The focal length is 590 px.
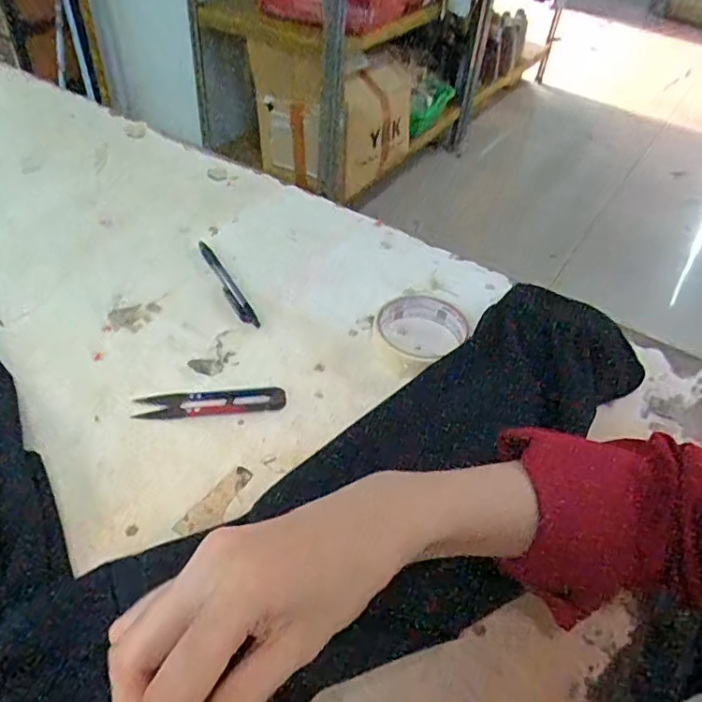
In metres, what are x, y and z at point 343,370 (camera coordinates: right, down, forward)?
(-0.007, 0.016, 0.502)

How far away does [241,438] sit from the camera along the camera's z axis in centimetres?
45.0

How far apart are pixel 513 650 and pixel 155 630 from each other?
0.23 metres

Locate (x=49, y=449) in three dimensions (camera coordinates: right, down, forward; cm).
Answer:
(-22.0, 7.2, 42.7)

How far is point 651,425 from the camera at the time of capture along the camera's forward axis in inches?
19.15

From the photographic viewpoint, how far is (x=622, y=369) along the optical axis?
515mm

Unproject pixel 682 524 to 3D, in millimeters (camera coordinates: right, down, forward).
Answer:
(178, 93, 314)

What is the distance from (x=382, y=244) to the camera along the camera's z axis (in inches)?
25.11

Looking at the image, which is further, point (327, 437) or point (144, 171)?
point (144, 171)

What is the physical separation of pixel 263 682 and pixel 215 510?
0.650 ft

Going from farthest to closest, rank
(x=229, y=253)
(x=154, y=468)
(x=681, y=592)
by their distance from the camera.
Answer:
1. (x=229, y=253)
2. (x=154, y=468)
3. (x=681, y=592)

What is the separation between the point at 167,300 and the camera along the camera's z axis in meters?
0.56

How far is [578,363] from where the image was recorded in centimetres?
51.3

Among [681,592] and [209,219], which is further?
[209,219]

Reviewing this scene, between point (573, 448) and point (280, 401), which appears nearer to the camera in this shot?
point (573, 448)

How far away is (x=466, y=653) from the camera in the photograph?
1.143ft

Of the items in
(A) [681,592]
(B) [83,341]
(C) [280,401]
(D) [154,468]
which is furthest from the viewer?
(B) [83,341]

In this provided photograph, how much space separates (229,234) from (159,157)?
19.2cm

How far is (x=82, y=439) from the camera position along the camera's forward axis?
1.441ft

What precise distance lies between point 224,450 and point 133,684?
0.796ft

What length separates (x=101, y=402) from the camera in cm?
46.4

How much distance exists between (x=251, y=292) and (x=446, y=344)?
0.19 meters

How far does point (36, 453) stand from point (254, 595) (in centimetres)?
27.9
